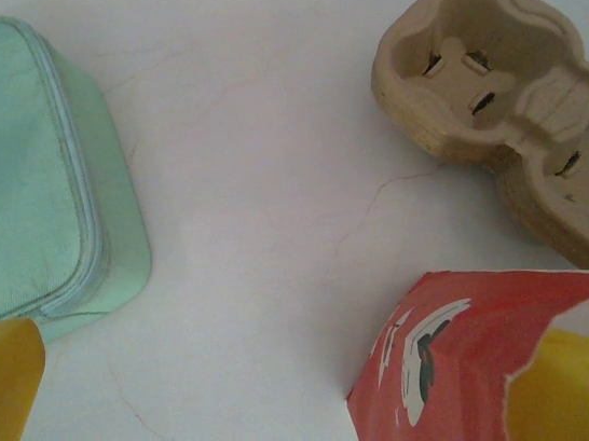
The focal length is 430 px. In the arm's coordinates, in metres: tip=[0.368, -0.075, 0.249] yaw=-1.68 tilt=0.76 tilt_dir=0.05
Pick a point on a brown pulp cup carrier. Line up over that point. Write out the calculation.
Brown pulp cup carrier: pixel (480, 71)
Spot straight below the gripper: (300, 319)
Error right in the picture ≈ 0.135 m
Error up in the picture ≈ 0.163 m
Picture right, in the arm's axes = (cos(yaw), sin(yaw)) = (cos(-1.68), sin(-1.68)) = (-0.109, -0.994)
Picture up, in the arm's axes = (-sin(yaw), cos(yaw)) = (0.994, -0.109)
Move = error right × picture right + error up × picture up = 0.135 × (-0.109, -0.994) + 0.163 × (0.994, -0.109) = (0.147, -0.152) m
New position = tip + move = (0.368, -0.075) + (0.147, -0.152) = (0.515, -0.227) m
Length of the move = √(0.147² + (-0.152)²) = 0.211 m
Lined up before moving (within 0.02 m)? 0.211 ≥ 0.02, so no
